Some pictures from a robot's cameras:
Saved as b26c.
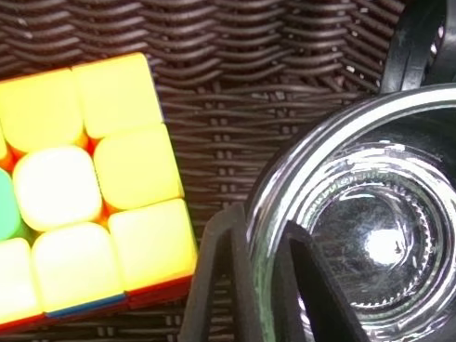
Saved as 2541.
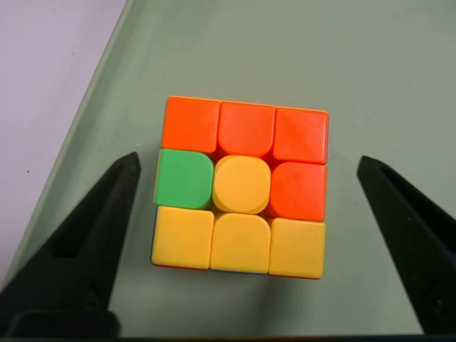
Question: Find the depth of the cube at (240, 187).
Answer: Approx. 98 millimeters

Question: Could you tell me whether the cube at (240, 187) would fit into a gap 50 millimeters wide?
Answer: Yes

